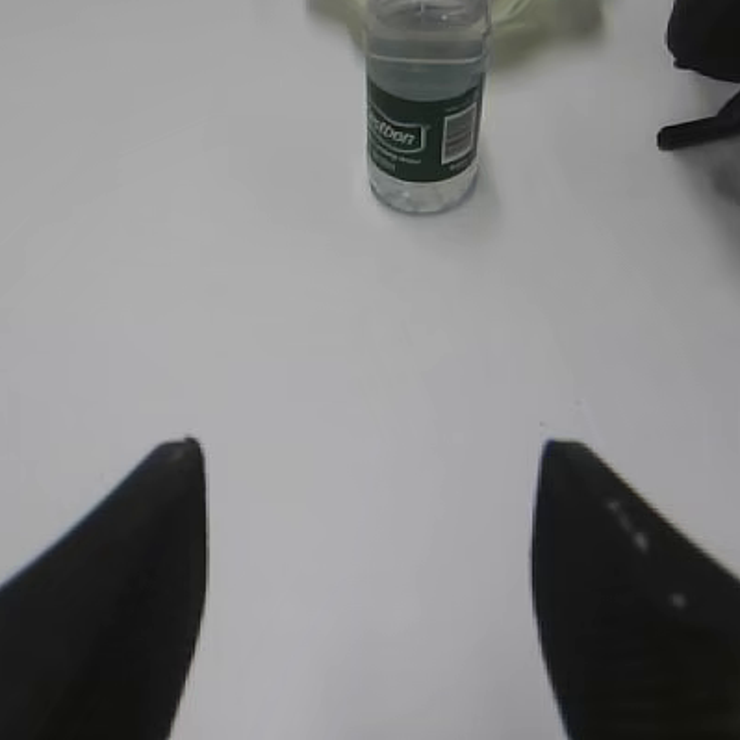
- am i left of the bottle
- yes
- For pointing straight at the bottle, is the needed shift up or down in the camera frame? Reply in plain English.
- To point right at the bottle, the image-frame shift for the gripper is up.
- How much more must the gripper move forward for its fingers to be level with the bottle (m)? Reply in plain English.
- The axial distance from the jaws to the bottle is 0.313 meters.
